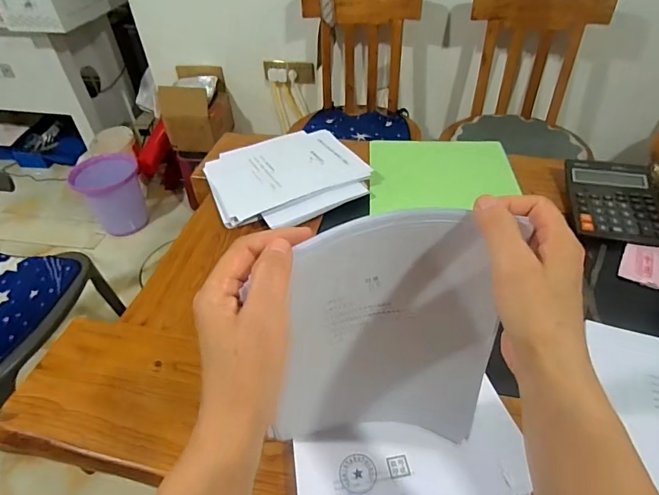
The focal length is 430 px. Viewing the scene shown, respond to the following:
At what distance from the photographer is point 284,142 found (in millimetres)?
988

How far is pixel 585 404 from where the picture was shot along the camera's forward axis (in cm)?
23.2

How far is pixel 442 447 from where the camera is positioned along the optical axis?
1.560 ft

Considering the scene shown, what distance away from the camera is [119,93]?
233.6 centimetres

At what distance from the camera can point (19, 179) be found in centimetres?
236.9

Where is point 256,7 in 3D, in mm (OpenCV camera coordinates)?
(-295, -967, 1712)

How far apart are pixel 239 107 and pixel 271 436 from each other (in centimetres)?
178.0

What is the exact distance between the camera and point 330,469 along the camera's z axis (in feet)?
1.518

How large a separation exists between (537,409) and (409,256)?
129 millimetres

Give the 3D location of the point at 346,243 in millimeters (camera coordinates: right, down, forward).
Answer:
(12, -3, 299)

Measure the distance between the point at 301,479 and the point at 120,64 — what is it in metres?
2.442

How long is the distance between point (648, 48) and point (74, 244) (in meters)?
2.438

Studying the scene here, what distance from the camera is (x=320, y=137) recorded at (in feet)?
3.273

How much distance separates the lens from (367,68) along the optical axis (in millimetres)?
1585

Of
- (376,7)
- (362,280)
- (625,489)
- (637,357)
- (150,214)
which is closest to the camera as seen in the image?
(625,489)

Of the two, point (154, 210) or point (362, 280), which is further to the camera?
point (154, 210)

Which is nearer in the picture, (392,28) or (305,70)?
(392,28)

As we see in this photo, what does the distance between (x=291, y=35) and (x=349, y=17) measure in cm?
27.6

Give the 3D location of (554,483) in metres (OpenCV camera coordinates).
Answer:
(0.131, 0.137, 0.247)

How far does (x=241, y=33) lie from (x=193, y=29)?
0.655 ft

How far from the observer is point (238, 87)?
75.83 inches

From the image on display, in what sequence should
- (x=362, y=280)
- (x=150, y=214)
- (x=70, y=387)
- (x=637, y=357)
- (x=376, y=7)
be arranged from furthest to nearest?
(x=150, y=214) → (x=376, y=7) → (x=70, y=387) → (x=637, y=357) → (x=362, y=280)

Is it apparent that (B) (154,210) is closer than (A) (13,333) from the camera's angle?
No
